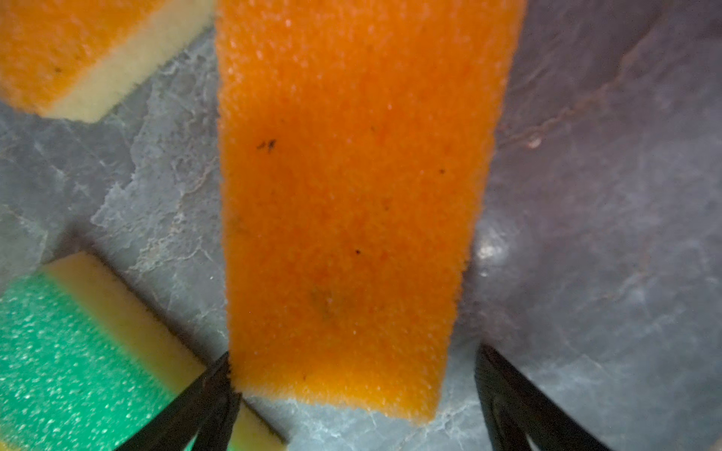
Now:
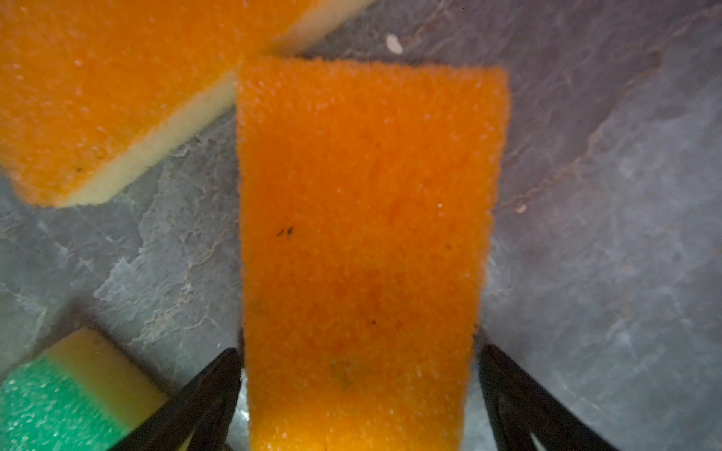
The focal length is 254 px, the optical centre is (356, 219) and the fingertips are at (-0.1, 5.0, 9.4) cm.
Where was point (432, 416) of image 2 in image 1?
[413, 354]
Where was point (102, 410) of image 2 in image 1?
[98, 327]
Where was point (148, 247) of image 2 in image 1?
[141, 173]
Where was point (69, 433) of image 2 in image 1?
[68, 345]
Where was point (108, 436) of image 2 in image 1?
[104, 351]
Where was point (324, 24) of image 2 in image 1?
out of view
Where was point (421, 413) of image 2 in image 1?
[402, 350]
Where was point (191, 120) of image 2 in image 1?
[176, 26]
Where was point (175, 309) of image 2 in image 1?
[169, 238]
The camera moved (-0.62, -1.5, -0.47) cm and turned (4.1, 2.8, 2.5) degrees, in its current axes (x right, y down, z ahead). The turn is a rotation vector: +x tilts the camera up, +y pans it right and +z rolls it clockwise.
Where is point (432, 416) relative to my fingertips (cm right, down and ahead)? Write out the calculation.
Match in image 1: (413, 354)
Lens distortion: small, but non-square pixels can throw off triangulation
Depth ≈ 8.7 cm
Right of the camera ≈ 2.6 cm
Down from the camera ≈ 6.3 cm
Offset = (right, down, depth) − fingertips = (2.6, 6.3, 8.7) − (-0.1, 5.0, 9.4) = (2.7, 1.3, -0.7) cm
Is that point where the fingertips would close? maybe
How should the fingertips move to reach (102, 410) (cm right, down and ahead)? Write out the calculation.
Match in image 1: (98, 327)
Lens distortion: small, but non-square pixels can throw off triangulation
Depth ≈ 8.5 cm
Right of the camera ≈ -8.6 cm
Down from the camera ≈ 6.0 cm
Offset = (right, down, depth) − fingertips = (-8.6, 6.0, 8.5) − (-0.1, 5.0, 9.4) = (-8.5, 1.0, -0.9) cm
Is that point where the fingertips would close? no
